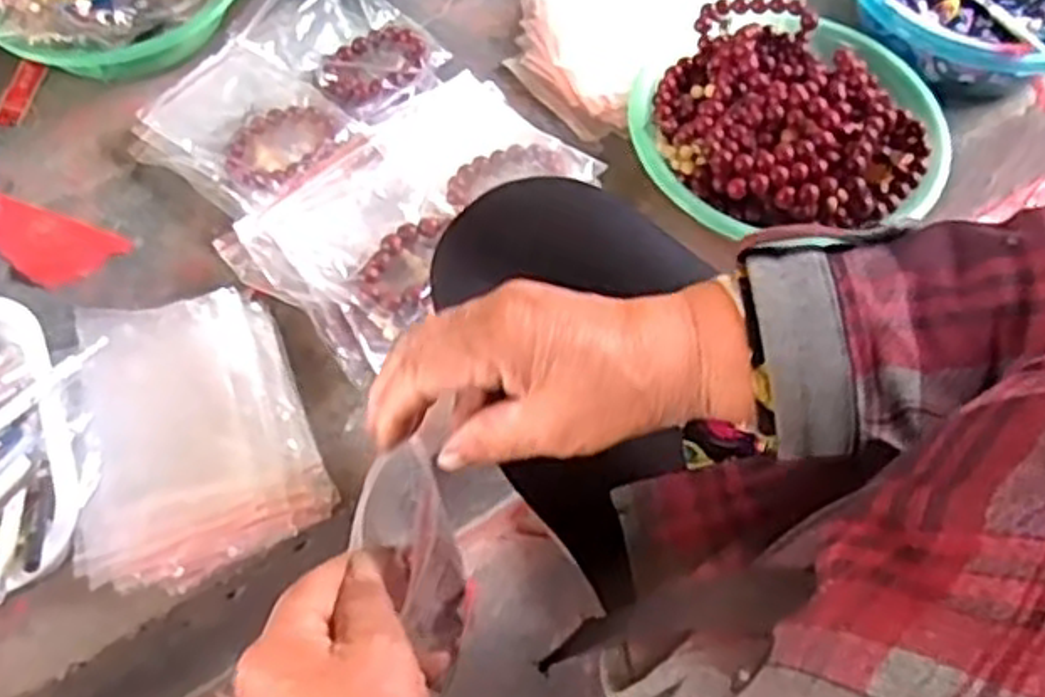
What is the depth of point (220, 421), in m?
0.66
